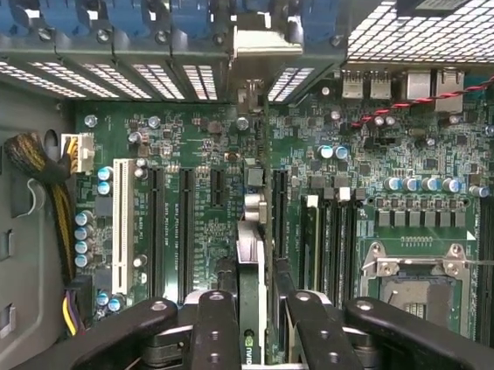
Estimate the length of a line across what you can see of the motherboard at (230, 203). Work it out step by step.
Physical size ≈ 27.4 cm
Endpoints: (76, 198), (481, 213)
Apparent size = √((481 - 76)² + (213 - 198)²) = 405 px
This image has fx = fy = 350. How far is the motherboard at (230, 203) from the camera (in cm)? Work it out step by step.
Depth = focal length · physical size / apparent size = 350 · 27.4 / 405 = 23.7 cm
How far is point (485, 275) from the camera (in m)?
0.232
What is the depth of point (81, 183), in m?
0.227
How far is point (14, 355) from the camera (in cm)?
17.7
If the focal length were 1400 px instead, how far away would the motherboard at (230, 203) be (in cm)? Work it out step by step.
Depth = focal length · physical size / apparent size = 1400 · 27.4 / 405 = 94.7 cm
